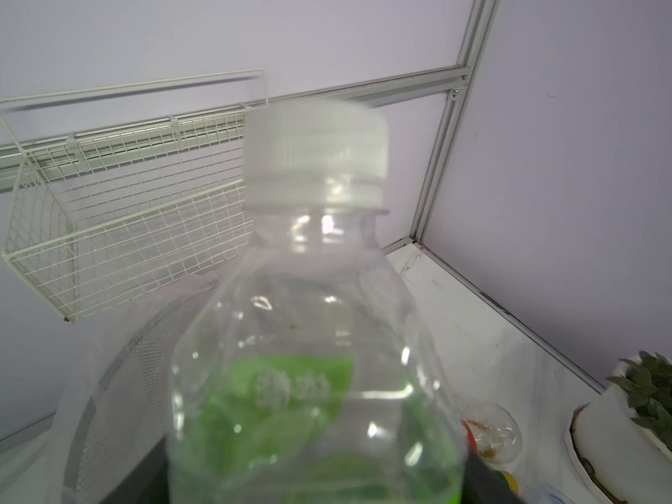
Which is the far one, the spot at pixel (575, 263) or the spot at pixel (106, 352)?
The spot at pixel (575, 263)
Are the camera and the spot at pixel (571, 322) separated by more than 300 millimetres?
Yes
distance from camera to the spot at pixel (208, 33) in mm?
~306 millimetres
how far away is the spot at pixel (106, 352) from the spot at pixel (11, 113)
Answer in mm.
~234 millimetres
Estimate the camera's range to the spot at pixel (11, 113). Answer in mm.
~245 millimetres
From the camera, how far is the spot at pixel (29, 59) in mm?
~235 millimetres
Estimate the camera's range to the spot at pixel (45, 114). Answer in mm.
~260 millimetres
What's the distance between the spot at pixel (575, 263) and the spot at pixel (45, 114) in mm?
~816 millimetres
